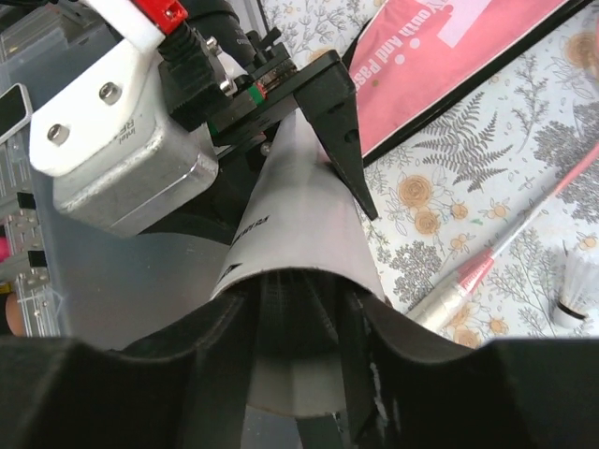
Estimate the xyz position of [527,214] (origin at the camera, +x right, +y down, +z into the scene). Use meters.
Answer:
(0.258, -0.016, 0.413)

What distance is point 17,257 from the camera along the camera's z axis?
2.101 feet

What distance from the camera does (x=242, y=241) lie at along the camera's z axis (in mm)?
138

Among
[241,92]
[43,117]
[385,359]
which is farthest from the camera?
[241,92]

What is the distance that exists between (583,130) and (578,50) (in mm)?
90

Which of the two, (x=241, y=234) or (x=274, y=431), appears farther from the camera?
(x=274, y=431)

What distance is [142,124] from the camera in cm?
9.3

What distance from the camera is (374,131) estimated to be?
0.451m

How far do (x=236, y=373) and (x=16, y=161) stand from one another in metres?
0.792

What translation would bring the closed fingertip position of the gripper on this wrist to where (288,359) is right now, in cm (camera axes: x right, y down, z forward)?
(-0.3, 3.5, 0.1)

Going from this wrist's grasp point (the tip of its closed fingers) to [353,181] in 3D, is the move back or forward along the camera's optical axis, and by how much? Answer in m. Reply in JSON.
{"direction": "forward", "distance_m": 0.055}

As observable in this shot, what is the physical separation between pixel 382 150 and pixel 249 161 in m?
0.270

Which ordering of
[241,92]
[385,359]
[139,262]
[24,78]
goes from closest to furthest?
[385,359] < [241,92] < [139,262] < [24,78]

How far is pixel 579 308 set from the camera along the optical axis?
39.4cm

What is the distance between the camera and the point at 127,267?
588 millimetres

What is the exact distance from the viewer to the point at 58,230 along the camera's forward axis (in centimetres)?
64.0

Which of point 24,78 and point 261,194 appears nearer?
point 261,194

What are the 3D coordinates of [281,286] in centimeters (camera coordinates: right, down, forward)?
(-0.9, 2.8, 17.5)

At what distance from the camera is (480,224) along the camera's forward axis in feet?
1.405

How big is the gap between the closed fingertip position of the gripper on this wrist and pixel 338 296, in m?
0.022

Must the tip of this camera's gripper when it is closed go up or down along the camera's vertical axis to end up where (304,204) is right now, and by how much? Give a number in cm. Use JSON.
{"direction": "up", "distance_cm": 2.9}

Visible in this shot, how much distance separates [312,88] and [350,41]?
400 millimetres

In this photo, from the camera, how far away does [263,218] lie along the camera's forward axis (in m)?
0.148

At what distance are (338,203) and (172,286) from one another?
17.85 inches

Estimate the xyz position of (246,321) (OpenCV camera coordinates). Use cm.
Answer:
(-1.6, 2.8, 11.3)

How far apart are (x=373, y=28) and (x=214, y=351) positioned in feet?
1.614

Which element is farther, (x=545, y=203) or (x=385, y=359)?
(x=545, y=203)
